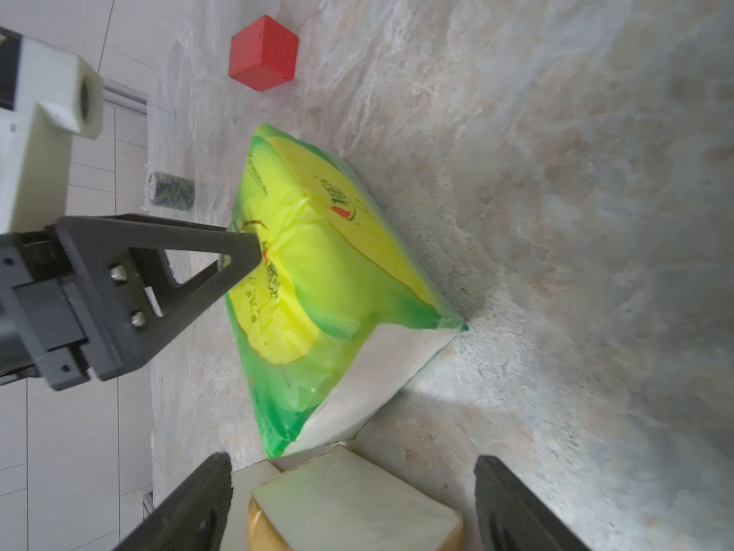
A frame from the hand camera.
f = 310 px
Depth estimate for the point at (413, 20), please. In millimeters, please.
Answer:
176 millimeters
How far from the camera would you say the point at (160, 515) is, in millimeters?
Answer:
64 millimeters
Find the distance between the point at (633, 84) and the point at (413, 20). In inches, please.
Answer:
4 inches
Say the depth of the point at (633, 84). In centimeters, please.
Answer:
11 centimeters
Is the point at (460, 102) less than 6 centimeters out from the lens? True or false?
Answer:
false
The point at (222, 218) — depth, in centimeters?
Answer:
35 centimeters
